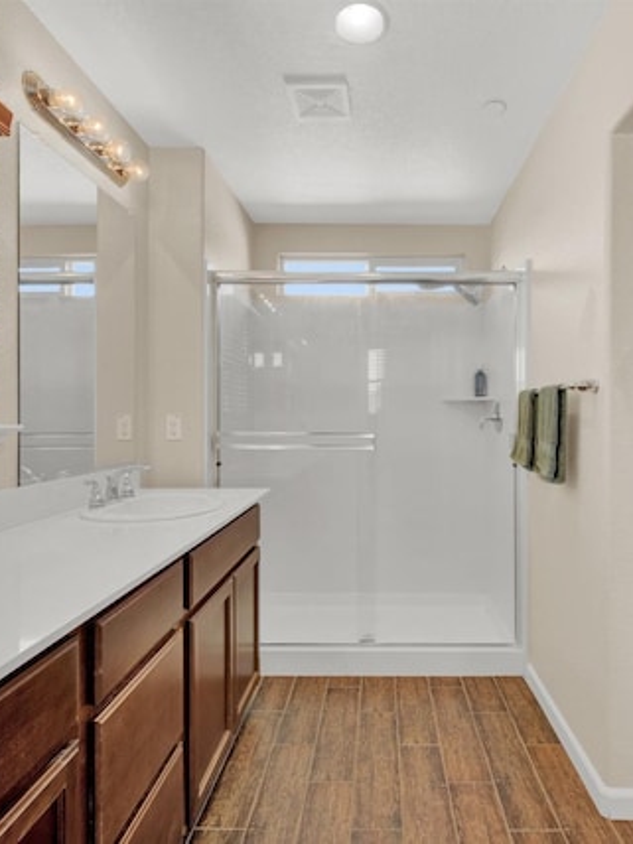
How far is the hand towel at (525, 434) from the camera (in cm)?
234.4
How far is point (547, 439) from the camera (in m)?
2.03
